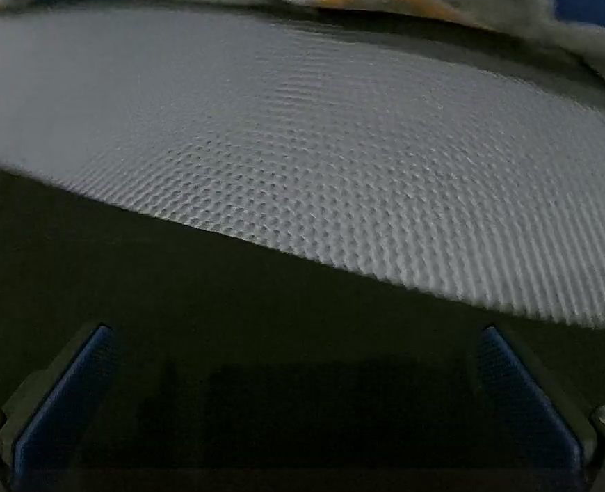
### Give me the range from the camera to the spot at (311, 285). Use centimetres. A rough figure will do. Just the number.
17

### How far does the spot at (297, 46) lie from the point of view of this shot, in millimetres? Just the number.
233

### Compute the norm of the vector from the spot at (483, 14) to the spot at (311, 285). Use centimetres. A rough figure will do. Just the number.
15

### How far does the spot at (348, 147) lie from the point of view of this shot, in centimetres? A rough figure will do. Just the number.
20

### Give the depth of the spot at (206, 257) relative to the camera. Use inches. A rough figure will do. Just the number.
7

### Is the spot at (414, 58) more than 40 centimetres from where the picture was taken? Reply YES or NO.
NO.

